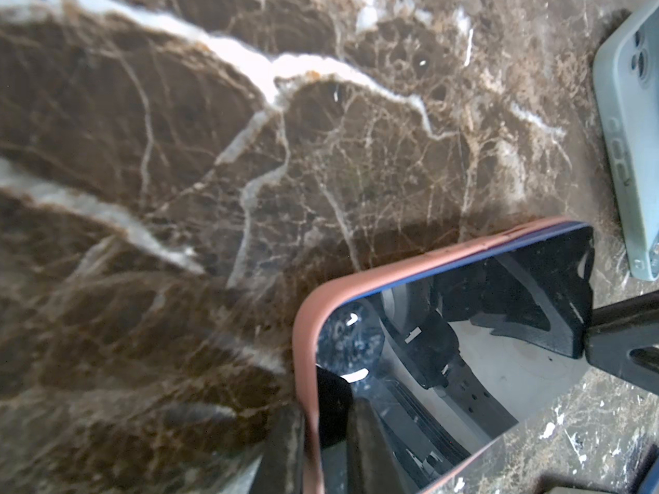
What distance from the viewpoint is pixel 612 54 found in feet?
0.550

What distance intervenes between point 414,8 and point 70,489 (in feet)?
0.481

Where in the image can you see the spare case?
[639,127]

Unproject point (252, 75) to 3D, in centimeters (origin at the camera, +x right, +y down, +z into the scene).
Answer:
(-1.9, -3.9, 8.2)

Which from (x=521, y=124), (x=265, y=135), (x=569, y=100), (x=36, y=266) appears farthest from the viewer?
(x=569, y=100)

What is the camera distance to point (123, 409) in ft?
0.255

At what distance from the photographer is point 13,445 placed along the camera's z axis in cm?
6.8

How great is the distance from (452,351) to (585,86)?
149 mm

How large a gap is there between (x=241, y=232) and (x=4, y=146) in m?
0.047

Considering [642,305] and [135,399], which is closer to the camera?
[135,399]

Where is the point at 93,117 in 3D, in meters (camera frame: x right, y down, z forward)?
(-0.047, -0.024, 0.067)

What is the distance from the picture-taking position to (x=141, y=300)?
7.7 cm

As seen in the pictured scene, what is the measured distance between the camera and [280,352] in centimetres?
9.8

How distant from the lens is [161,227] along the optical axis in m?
0.076

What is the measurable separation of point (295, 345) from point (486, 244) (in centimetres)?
7.6

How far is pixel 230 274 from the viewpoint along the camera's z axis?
8.7cm

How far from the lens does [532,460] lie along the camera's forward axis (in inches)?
7.35

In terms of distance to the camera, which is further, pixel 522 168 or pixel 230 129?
pixel 522 168

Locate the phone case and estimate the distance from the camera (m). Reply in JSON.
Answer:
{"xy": [307, 322], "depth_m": 0.091}
